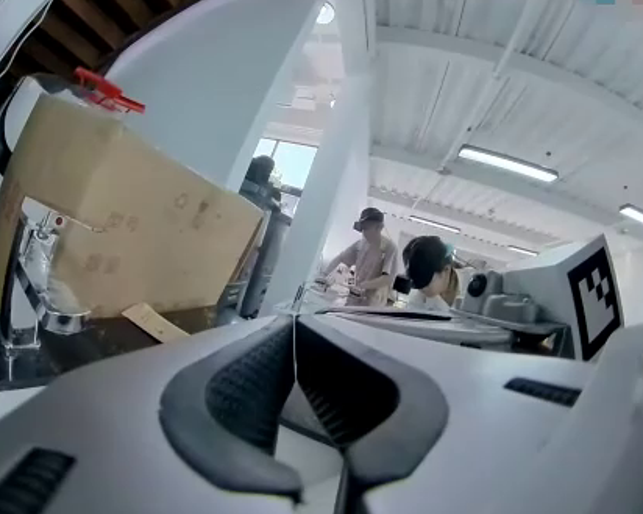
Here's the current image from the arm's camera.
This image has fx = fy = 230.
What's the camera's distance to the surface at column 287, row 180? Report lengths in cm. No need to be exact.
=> About 377 cm.
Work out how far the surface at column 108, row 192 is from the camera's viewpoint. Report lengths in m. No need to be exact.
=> It's roughly 0.23 m from the lens.
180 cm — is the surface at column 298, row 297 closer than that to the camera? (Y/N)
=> Y.
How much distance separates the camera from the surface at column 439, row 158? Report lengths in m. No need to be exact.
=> 2.87 m, roughly.
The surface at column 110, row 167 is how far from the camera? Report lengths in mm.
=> Close to 220 mm.
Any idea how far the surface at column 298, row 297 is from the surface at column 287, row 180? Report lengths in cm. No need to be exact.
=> Roughly 298 cm in a straight line.
